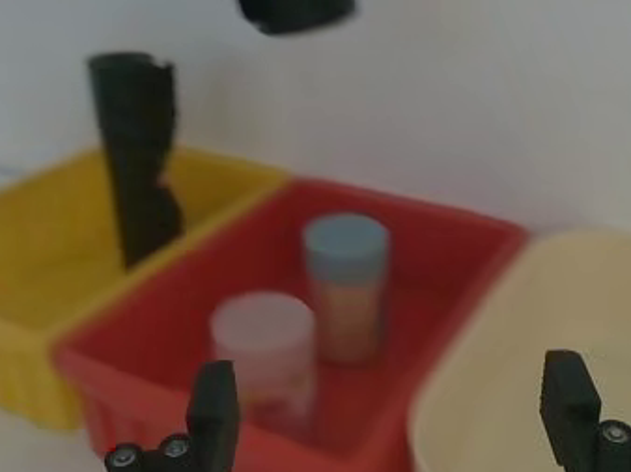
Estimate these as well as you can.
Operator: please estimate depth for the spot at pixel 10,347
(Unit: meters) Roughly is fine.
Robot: 0.38 m
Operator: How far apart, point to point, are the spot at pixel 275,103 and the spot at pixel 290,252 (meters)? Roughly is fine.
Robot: 0.12 m
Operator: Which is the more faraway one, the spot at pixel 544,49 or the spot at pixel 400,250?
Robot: The spot at pixel 400,250
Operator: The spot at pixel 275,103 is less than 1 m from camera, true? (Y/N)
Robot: Y
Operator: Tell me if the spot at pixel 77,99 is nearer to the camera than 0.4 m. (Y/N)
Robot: N
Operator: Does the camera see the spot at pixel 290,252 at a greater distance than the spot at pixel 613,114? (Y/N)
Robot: Y
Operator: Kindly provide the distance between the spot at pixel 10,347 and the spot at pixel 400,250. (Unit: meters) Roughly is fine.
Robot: 0.26 m
